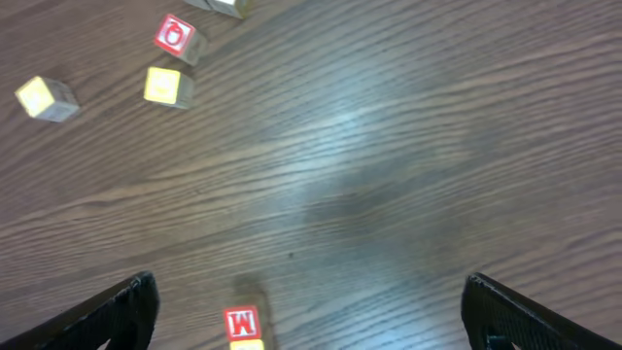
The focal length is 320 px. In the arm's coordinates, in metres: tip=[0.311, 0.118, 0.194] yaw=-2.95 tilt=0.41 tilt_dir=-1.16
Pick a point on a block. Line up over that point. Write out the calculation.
Block: pixel (44, 95)
Going straight down, the gripper lands at: (330, 205)
Offset right in the picture ≈ -0.271 m
Offset up in the picture ≈ 0.101 m
Picture right, in the arm's axes = (cos(yaw), sin(yaw)) = (cos(-2.95), sin(-2.95)) = (-0.982, -0.190)
Picture up, in the arm's axes = (-sin(yaw), cos(yaw)) = (0.190, -0.982)
Move = offset right * picture right + offset up * picture up = -0.271 * (-0.982, -0.190) + 0.101 * (0.190, -0.982) = (0.285, -0.048) m
New position = tip + move = (0.311, 0.118) + (0.285, -0.048) = (0.596, 0.070) m
Length of the move = sqrt(0.285^2 + (-0.048)^2) = 0.289 m
Lined up already (within 0.02 m)? 0.289 >= 0.02, so no
